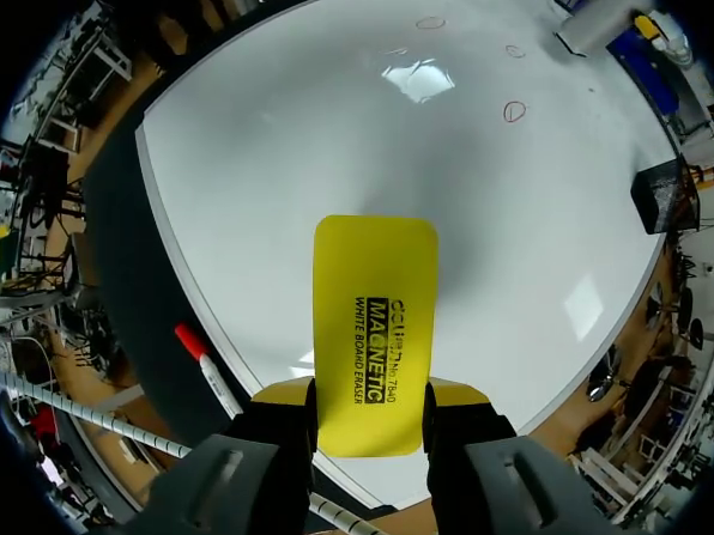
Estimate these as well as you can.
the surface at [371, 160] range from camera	186 mm.
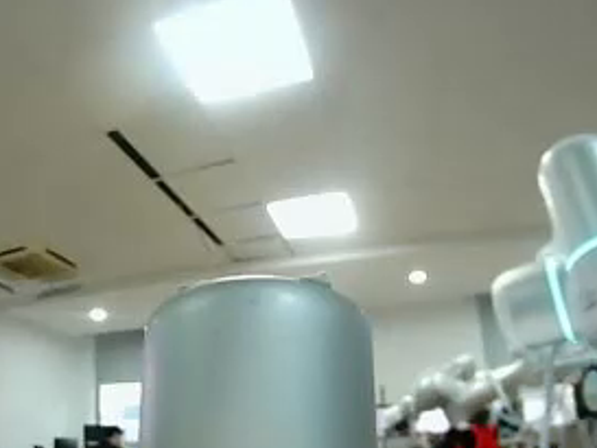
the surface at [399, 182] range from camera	3286 mm.
